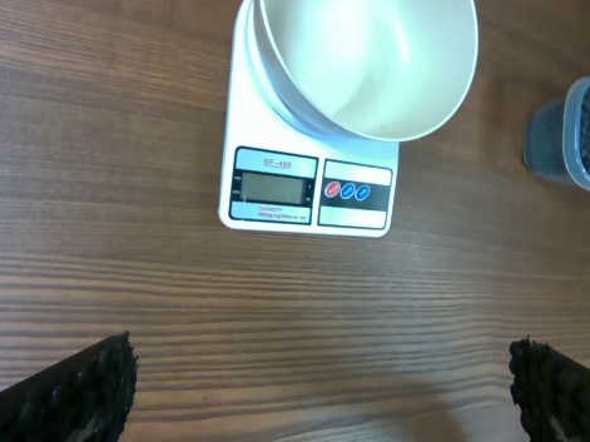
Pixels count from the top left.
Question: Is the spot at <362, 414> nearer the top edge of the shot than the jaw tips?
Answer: no

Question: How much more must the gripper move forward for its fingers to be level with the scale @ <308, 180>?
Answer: approx. 23.7 cm

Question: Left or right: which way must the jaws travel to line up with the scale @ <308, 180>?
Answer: left

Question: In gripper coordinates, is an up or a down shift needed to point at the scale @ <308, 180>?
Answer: down

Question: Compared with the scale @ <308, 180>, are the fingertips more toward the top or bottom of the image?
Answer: bottom

